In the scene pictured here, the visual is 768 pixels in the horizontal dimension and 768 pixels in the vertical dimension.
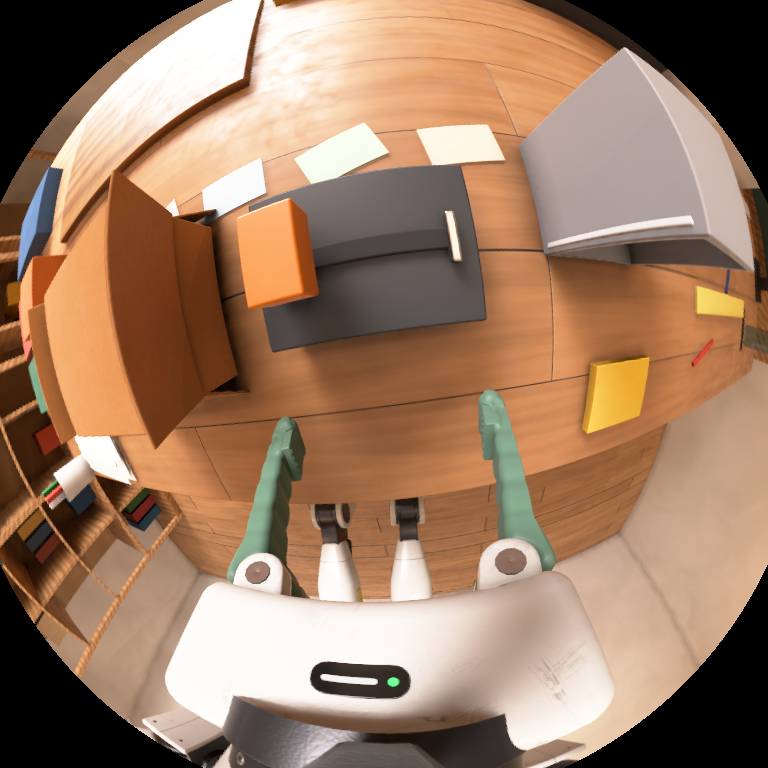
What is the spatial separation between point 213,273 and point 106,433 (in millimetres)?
178

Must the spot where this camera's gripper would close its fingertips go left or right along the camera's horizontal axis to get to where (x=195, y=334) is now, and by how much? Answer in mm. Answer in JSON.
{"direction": "left", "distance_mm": 161}

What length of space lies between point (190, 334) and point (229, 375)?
2.45 inches

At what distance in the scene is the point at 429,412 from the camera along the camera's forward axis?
256mm

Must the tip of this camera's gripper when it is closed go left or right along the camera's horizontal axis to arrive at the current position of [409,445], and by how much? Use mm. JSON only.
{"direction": "right", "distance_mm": 25}

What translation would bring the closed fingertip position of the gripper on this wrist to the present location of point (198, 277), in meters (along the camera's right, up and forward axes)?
(-0.169, 0.124, -0.002)

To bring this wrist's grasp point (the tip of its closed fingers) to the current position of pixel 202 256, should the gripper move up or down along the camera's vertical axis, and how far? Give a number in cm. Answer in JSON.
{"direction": "up", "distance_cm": 14.7}

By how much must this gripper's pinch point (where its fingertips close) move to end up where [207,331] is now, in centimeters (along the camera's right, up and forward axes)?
(-16.1, 7.5, 1.4)

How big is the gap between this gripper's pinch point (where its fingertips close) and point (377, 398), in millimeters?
80

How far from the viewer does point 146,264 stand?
0.097 metres

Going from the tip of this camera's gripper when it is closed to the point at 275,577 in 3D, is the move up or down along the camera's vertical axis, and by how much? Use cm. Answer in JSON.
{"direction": "down", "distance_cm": 3.0}

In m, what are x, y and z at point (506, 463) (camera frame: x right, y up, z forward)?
(0.053, -0.034, 0.098)

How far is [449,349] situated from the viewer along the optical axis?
235 millimetres

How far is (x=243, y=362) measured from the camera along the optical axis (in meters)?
0.244

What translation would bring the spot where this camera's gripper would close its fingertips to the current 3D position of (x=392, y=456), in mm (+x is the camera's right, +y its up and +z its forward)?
(7, -52, 100)

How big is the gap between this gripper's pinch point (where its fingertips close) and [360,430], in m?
0.097

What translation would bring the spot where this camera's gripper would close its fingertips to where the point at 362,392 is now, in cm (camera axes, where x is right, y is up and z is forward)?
(-2.4, 2.0, 7.7)

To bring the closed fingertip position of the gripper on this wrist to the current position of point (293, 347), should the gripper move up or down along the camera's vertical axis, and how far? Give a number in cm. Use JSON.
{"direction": "up", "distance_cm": 5.5}

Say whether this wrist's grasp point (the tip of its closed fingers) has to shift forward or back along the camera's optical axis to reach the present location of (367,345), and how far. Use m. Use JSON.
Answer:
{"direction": "forward", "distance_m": 0.061}
